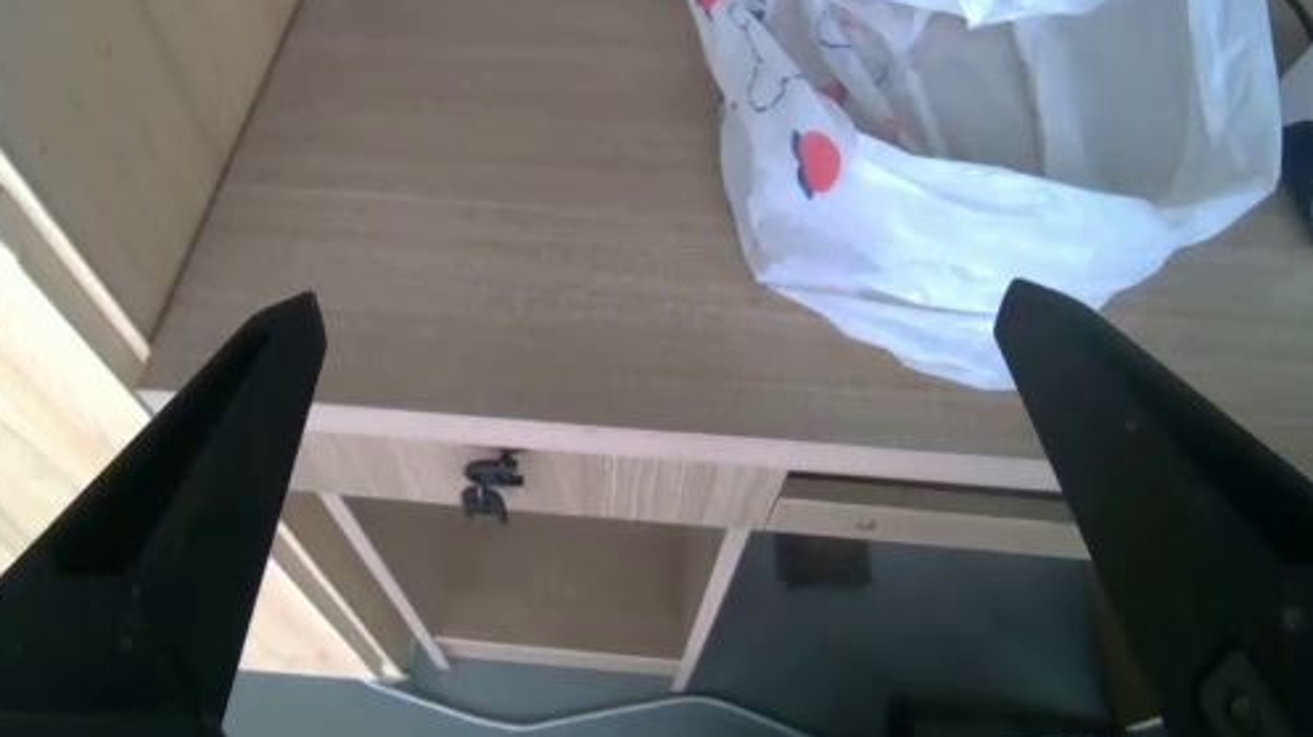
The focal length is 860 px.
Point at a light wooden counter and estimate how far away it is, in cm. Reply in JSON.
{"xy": [497, 207], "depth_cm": 46.6}
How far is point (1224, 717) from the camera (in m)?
0.081
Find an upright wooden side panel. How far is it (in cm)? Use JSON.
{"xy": [77, 46], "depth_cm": 35.1}
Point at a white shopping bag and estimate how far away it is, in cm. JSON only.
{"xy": [999, 114], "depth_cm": 49.6}
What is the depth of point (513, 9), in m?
0.557
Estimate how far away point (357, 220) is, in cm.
46.0
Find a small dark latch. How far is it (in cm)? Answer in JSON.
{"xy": [492, 490], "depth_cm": 46.4}
